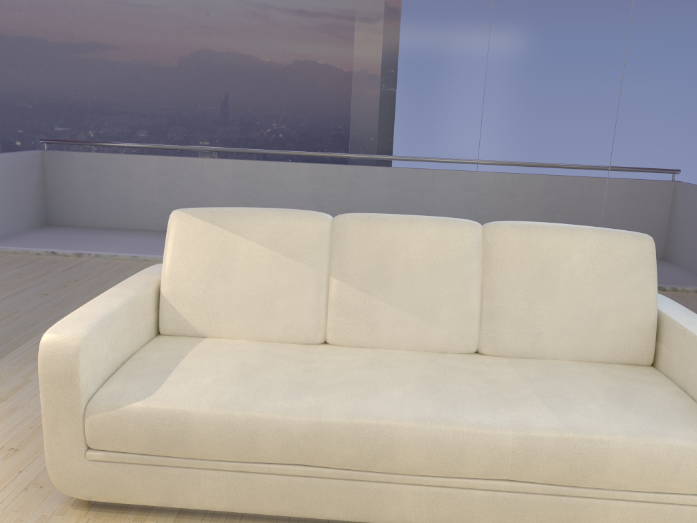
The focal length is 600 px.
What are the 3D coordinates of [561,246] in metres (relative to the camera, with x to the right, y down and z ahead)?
(0.79, -0.06, 2.24)

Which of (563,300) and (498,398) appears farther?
(563,300)

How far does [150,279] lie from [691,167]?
410cm

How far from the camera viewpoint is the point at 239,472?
1.80 metres

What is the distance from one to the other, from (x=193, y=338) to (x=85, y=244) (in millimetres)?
3514

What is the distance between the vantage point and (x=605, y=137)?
455 centimetres

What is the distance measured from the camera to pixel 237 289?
226 centimetres

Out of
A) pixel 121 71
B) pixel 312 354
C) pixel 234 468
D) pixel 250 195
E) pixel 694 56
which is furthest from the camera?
pixel 121 71

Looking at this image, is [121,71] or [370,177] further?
[121,71]

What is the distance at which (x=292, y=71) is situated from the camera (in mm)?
10216

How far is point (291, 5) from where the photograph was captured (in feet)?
32.6

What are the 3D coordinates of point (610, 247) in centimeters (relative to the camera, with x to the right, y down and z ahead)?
(97, -5, 224)

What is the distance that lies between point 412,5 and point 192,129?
576cm

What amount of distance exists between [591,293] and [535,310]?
215 mm

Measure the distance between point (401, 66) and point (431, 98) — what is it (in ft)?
1.08

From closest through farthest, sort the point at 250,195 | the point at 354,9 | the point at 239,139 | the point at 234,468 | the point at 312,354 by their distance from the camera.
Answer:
the point at 234,468 → the point at 312,354 → the point at 250,195 → the point at 239,139 → the point at 354,9

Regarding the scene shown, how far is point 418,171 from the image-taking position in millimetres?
4691

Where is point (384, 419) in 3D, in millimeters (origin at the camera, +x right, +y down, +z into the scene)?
(105, 456, 1746)

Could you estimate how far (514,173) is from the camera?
4.65 metres

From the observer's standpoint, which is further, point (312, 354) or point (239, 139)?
point (239, 139)

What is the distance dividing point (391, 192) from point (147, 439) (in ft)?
10.8

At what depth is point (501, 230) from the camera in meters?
2.28

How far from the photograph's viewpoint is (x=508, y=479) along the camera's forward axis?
1754 mm
